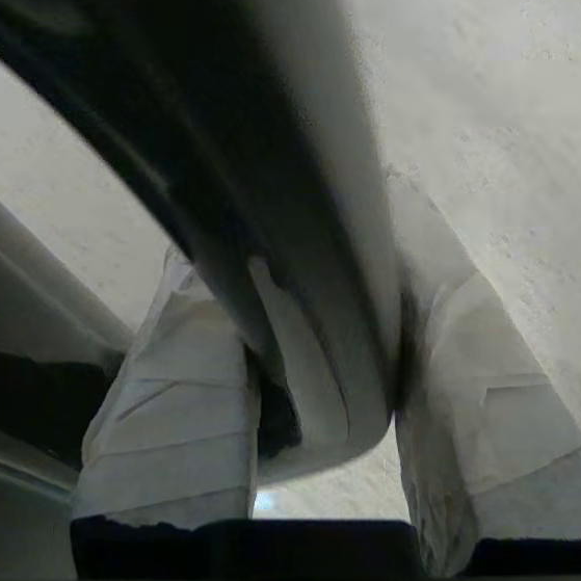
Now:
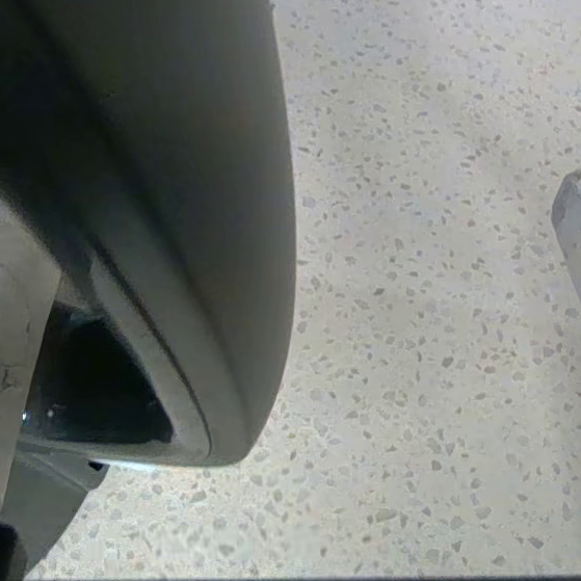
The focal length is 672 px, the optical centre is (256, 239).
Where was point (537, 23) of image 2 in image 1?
[522, 50]
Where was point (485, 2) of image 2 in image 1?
[467, 31]
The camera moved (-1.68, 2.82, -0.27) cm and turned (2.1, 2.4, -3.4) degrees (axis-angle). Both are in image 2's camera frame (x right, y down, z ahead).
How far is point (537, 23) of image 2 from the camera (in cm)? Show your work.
Same point in image 1: (522, 50)
Lens distortion: small
Without the rotation = (522, 50) rotated by (-2.1, -2.4, 3.4) degrees = (497, 94)
Disparity in y = 94 - 23 = 71 px
Pixels from centre = 94 - 239 = -145 px
Depth = (focal length * move down - pixels from centre * move ahead) / disparity = (672 * 2.82 - (-145) * (-0.27)) / 71 = (1895.04 - 39.15) / 71 = 1855.89 / 71 = 26.1 cm
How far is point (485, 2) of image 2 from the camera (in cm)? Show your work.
Same point in image 1: (467, 31)
Lens distortion: small
Without the rotation = (467, 31) rotated by (-2.1, -2.4, 3.4) degrees = (445, 72)
Disparity in y = 72 - 2 = 70 px
Pixels from centre = 72 - 239 = -167 px
Depth = (focal length * move down - pixels from centre * move ahead) / disparity = (672 * 2.82 - (-167) * (-0.27)) / 70 = (1895.04 - 45.09) / 70 = 1849.95 / 70 = 26.4 cm
